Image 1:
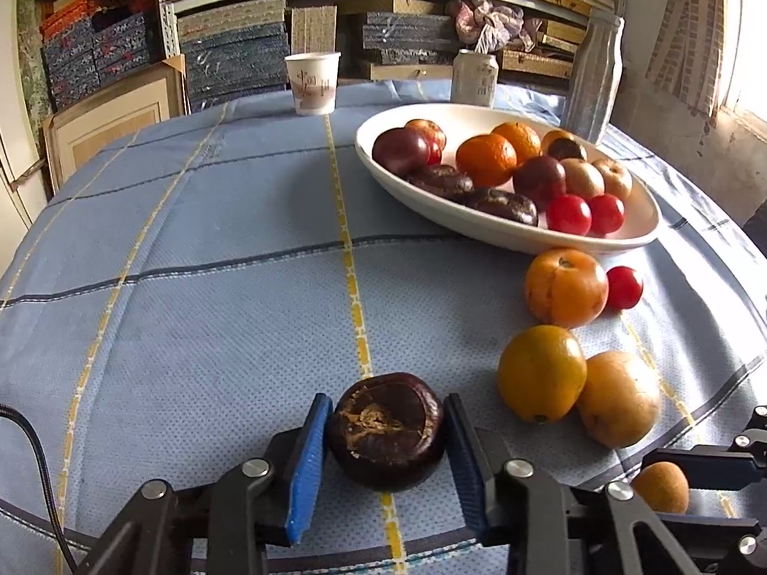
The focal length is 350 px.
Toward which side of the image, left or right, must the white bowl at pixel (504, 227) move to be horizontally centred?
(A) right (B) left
B
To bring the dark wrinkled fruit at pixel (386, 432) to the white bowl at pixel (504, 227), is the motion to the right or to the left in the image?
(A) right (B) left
A
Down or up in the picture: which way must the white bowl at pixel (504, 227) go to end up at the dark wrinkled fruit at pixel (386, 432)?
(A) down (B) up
A
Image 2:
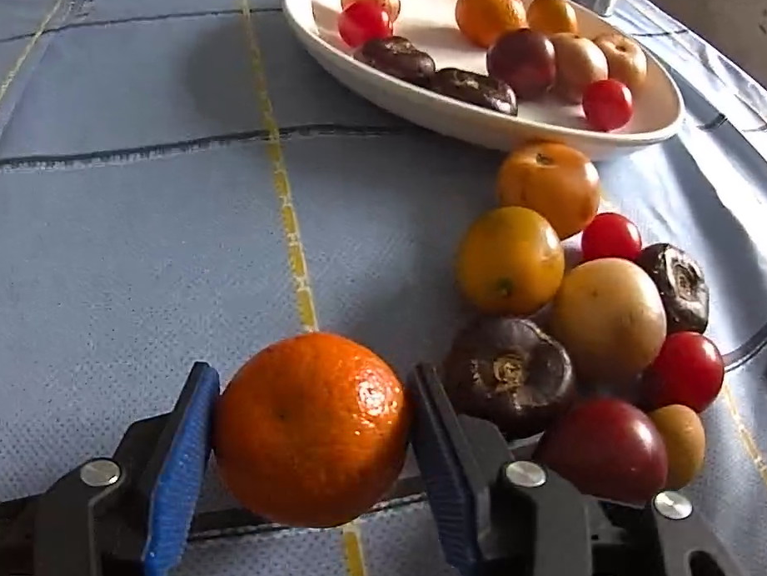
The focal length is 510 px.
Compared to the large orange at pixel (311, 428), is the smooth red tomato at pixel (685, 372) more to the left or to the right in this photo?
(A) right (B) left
A
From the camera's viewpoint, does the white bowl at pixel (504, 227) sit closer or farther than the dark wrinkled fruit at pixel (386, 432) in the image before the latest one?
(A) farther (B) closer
A
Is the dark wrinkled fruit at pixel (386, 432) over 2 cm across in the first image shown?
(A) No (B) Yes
B
